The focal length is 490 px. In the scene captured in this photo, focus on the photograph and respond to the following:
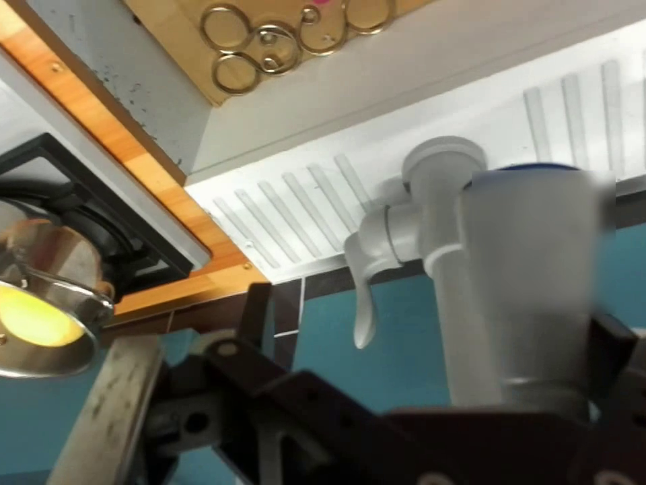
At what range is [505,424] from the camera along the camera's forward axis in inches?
3.65

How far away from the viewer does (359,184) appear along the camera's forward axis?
0.314 m

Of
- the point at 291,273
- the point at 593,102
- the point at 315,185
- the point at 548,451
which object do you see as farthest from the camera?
the point at 291,273

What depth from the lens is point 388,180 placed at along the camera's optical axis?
309mm

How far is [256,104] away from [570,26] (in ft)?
0.681

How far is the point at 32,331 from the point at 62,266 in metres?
0.047

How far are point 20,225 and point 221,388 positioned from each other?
24.2 cm

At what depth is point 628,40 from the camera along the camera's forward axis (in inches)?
9.25

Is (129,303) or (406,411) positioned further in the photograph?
(129,303)

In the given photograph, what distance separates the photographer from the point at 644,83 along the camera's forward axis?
250 mm

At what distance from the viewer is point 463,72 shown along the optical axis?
266 millimetres

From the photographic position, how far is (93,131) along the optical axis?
303 millimetres

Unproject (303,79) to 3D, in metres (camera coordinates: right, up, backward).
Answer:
(-0.014, 0.115, -0.348)

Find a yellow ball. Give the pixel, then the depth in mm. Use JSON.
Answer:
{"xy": [32, 316], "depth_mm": 291}

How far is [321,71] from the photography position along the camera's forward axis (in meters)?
0.343

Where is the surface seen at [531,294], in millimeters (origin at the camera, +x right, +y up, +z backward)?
(54, -13, -129)

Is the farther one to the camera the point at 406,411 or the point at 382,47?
the point at 382,47

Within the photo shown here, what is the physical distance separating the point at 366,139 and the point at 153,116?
0.477 ft
